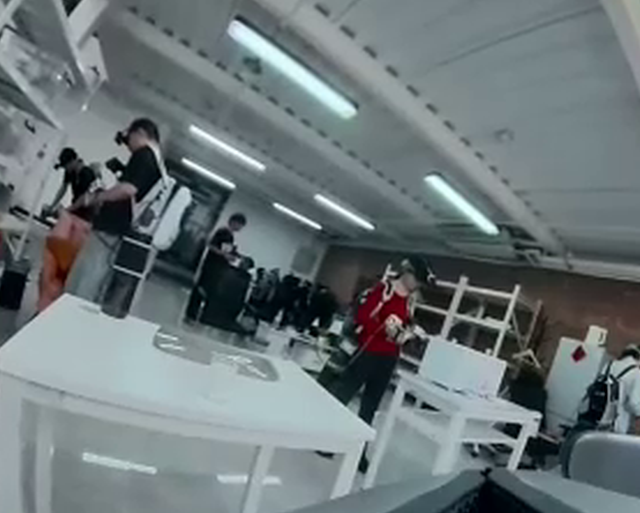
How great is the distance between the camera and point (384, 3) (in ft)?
7.14

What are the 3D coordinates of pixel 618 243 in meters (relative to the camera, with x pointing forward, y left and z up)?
(3.069, -3.386, 0.238)

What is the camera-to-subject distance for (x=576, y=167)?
8.036ft

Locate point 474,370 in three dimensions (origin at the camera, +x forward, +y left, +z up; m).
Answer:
(1.780, -0.834, -0.657)

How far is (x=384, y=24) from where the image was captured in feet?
7.72

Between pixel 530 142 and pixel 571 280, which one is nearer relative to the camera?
pixel 530 142

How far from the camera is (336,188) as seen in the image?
636.8cm

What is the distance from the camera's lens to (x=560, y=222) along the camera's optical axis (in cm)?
346.2

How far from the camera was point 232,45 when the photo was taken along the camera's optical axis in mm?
3647

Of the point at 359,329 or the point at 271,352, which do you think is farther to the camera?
the point at 271,352

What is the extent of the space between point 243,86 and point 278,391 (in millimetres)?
4161

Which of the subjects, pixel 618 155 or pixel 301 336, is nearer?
pixel 618 155

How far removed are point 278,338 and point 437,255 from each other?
331.1 cm

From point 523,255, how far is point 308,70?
3.53 m

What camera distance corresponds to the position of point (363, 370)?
7.368 feet

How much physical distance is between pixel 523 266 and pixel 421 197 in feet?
6.04

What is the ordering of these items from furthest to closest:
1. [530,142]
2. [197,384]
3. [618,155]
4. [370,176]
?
1. [370,176]
2. [530,142]
3. [618,155]
4. [197,384]

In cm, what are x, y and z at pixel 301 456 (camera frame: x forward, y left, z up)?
(228.5, 20.8, -133.1)

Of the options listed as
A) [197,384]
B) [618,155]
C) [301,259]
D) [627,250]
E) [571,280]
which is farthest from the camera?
[301,259]

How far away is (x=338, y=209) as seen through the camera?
634.0 centimetres

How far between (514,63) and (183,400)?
2.52m

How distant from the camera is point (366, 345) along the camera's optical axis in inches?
87.81

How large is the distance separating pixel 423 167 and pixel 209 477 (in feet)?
12.17
